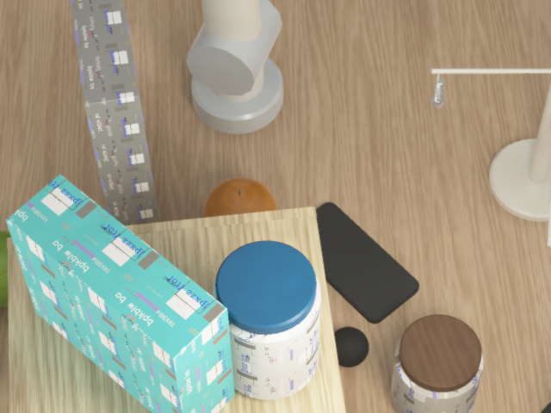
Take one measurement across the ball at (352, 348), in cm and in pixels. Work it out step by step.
Physical span ≈ 4.0 cm
Edge pixels: (349, 327), (355, 365)
Span in pixels = √((355 − 349)² + (365 − 327)²) = 38 px
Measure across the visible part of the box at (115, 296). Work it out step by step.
Physical span ≈ 24.8 cm
Edge pixels: (16, 210), (231, 397)
Span in pixels = √((231 − 16)² + (397 − 210)²) = 285 px
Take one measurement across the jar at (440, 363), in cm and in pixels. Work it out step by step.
Physical span ≈ 8.6 cm
Edge pixels: (394, 363), (482, 363)
Span in pixels = 482 − 394 = 88 px
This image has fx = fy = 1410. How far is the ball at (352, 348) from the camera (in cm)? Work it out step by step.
Distance from the camera = focal length × physical span ÷ span in pixels = 1410 × 4.0 ÷ 38 = 148.4 cm
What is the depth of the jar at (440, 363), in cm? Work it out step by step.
Distance from the camera = focal length × physical span ÷ span in pixels = 1410 × 8.6 ÷ 88 = 137.8 cm
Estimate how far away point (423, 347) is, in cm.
138.6
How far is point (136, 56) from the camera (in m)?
1.73
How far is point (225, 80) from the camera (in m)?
1.58
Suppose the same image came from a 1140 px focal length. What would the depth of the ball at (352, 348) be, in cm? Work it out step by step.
Distance from the camera = focal length × physical span ÷ span in pixels = 1140 × 4.0 ÷ 38 = 120.0 cm
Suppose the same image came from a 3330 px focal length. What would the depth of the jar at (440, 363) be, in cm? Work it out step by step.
Distance from the camera = focal length × physical span ÷ span in pixels = 3330 × 8.6 ÷ 88 = 325.4 cm
